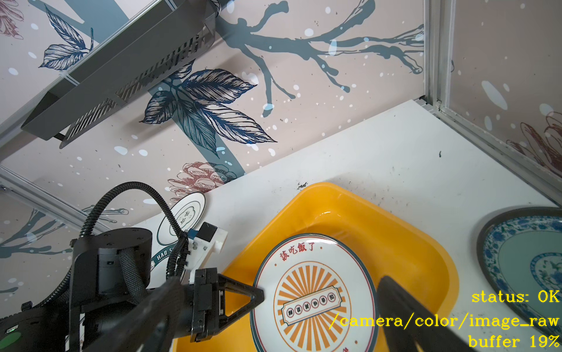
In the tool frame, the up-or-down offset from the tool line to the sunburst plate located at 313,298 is 0.196 meters down.
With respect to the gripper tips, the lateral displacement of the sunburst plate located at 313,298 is 0.048 meters to the right.
